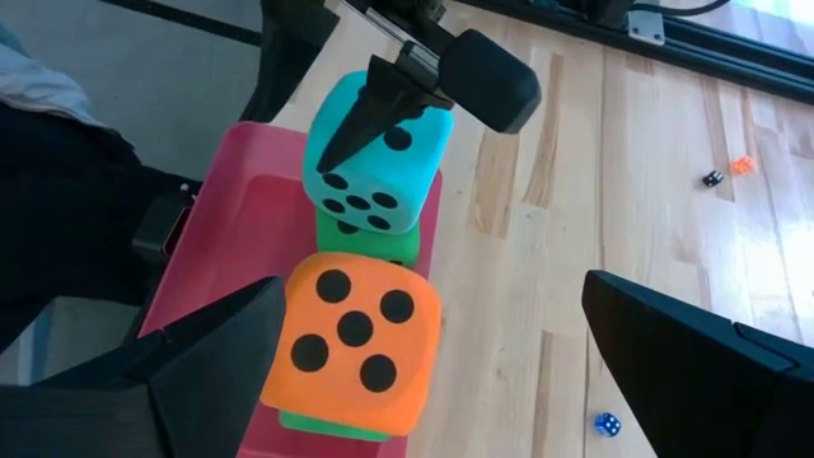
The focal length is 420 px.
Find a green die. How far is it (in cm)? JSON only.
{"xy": [340, 237], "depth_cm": 30.1}
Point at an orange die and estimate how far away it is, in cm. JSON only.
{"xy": [354, 360], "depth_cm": 19.0}
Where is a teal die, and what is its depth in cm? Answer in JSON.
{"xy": [372, 192], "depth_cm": 25.2}
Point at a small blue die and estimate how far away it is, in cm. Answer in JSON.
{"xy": [606, 424], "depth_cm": 34.4}
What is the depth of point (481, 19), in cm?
54.2
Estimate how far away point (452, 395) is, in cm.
34.3
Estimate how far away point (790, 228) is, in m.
0.469
